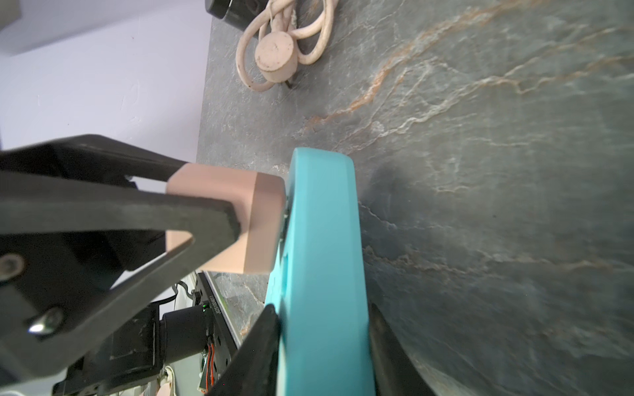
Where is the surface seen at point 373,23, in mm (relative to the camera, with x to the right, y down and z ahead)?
(36, -102, 143)

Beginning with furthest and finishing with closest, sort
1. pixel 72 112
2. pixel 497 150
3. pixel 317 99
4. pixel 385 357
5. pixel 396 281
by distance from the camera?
pixel 72 112 > pixel 317 99 > pixel 396 281 > pixel 497 150 > pixel 385 357

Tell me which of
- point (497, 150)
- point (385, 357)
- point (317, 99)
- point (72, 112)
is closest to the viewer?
point (385, 357)

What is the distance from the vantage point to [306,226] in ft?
0.299

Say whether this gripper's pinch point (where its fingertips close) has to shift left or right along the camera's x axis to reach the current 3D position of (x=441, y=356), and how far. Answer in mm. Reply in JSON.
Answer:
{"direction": "right", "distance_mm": 56}

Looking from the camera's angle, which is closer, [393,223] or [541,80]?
[541,80]

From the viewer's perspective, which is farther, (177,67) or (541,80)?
(177,67)

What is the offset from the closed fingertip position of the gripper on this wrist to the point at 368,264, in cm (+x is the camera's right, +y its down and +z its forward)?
(3.0, -1.0, 4.0)

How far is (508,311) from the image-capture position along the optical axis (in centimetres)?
8.6

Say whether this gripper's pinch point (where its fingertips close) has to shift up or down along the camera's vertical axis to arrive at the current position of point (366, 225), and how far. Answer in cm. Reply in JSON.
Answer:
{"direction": "up", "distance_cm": 3.1}

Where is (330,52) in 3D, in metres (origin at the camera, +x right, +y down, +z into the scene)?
(0.009, -0.102, 0.174)

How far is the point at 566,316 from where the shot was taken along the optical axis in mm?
75

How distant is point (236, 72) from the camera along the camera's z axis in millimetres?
338

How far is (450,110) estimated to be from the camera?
0.106 meters

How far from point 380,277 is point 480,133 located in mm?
84

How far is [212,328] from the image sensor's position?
0.322 metres

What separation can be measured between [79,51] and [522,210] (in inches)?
26.05

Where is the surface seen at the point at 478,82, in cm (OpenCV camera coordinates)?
(7.1, -4.5, 9.8)

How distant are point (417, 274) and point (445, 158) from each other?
0.055 metres

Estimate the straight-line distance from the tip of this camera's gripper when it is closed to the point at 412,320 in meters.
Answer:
0.052

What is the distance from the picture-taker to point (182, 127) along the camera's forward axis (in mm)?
514

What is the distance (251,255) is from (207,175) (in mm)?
36

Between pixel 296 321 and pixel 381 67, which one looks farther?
pixel 381 67

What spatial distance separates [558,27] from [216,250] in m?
0.150

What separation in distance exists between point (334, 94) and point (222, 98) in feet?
0.938

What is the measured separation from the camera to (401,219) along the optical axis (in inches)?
4.78

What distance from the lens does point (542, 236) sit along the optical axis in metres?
0.080
